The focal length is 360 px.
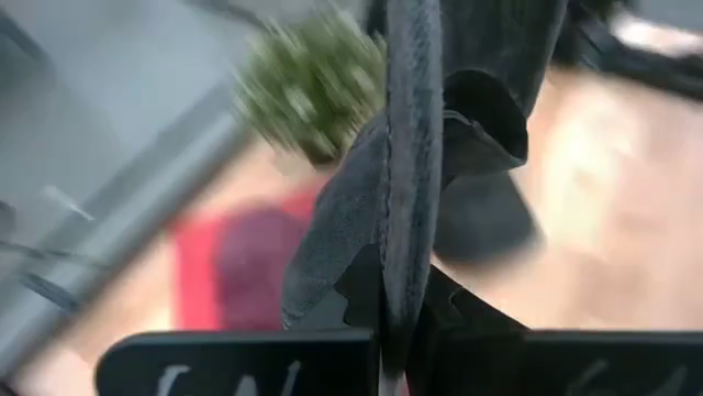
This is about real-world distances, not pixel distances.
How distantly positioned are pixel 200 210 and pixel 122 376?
20.47 inches

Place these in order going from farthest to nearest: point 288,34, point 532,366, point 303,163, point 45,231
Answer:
point 45,231 → point 303,163 → point 288,34 → point 532,366

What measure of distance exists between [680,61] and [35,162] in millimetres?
2447

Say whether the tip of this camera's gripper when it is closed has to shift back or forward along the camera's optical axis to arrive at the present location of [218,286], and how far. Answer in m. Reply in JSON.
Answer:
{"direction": "forward", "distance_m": 0.289}

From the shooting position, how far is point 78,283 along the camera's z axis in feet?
1.472

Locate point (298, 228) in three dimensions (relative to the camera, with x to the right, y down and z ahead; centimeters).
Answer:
(-6.3, 3.0, 40.1)

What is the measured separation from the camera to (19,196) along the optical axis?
1.669m

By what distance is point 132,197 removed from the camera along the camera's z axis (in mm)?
1653

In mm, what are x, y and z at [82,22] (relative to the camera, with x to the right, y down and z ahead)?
(-1843, -1211, 2387)

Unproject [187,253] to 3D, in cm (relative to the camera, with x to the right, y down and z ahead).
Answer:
(-19.9, 6.2, 42.1)

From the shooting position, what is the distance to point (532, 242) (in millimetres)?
446

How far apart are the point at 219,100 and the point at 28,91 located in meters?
1.146

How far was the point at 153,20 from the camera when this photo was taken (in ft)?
7.828

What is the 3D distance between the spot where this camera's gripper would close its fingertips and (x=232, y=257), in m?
0.328

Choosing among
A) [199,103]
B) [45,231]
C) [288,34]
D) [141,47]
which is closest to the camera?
[288,34]

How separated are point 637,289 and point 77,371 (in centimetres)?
67.5

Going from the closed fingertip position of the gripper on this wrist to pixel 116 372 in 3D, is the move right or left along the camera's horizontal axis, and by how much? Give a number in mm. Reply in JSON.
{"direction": "left", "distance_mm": 33}

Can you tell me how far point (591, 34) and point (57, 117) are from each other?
2439 millimetres

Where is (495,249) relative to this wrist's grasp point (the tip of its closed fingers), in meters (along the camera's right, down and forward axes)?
(0.159, 0.038, 0.316)

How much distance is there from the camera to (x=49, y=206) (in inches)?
64.57

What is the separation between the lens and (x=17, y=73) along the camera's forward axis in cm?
212.9

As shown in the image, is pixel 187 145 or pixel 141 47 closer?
pixel 187 145

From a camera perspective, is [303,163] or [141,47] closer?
[303,163]

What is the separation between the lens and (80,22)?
2.388 m

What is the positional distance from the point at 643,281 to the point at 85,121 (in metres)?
2.407

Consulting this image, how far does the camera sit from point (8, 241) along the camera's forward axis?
1.550 m

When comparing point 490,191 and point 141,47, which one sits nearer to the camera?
point 490,191
